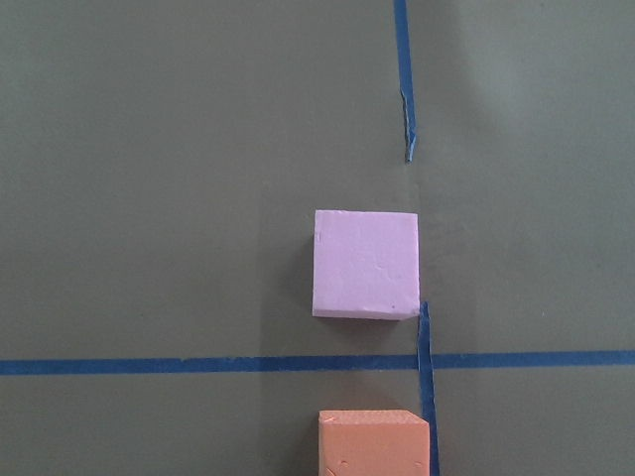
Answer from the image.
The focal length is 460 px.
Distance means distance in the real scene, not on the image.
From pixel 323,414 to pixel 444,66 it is 285 millimeters.
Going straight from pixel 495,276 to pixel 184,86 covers 281 millimeters.
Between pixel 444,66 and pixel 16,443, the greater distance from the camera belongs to pixel 444,66.
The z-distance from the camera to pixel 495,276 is 340 millimeters.
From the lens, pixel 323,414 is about 301 millimeters away.
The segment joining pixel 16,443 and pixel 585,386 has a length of 389 millimeters.
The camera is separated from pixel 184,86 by 366 millimeters.
